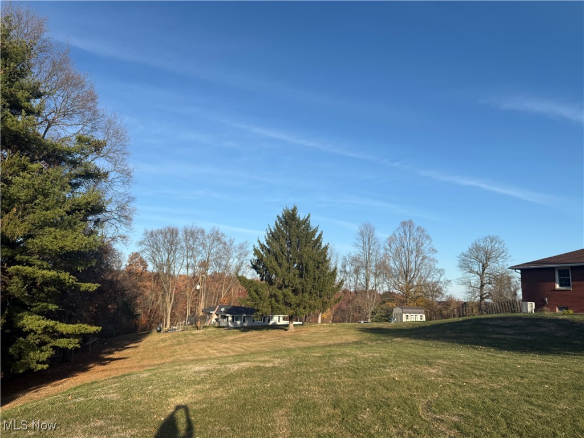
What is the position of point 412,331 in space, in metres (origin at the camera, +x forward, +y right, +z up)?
(25.81, 8.79, -8.17)

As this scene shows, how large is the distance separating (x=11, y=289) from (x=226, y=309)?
42.4m

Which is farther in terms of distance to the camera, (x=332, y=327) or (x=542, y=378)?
(x=332, y=327)

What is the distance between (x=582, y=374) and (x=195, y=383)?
34.0 feet

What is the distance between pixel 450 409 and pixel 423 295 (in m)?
51.9

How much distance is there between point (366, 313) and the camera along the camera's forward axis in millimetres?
59375

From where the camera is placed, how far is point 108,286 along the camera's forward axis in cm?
2805

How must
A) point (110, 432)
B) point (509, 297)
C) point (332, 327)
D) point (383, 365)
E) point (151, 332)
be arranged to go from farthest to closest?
point (509, 297) > point (151, 332) > point (332, 327) > point (383, 365) > point (110, 432)

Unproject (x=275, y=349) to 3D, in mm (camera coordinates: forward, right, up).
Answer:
(19844, -911, -7336)

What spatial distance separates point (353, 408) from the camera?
7.51 meters

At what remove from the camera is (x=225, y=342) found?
28984mm

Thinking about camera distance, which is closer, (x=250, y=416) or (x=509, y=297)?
(x=250, y=416)

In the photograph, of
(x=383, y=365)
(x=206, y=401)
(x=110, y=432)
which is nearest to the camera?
(x=110, y=432)

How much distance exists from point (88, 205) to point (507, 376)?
17.3 meters

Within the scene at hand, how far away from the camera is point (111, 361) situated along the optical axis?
23594mm

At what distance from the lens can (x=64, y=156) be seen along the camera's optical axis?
58.2 ft

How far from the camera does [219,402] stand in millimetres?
8438

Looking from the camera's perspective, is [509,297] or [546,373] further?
[509,297]

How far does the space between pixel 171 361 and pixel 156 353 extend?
650 cm

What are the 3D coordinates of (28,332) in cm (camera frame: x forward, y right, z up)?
(1397, -1038, -449)

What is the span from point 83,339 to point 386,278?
45420 millimetres

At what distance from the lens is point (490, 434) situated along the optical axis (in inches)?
231

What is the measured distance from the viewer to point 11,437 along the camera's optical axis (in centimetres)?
681
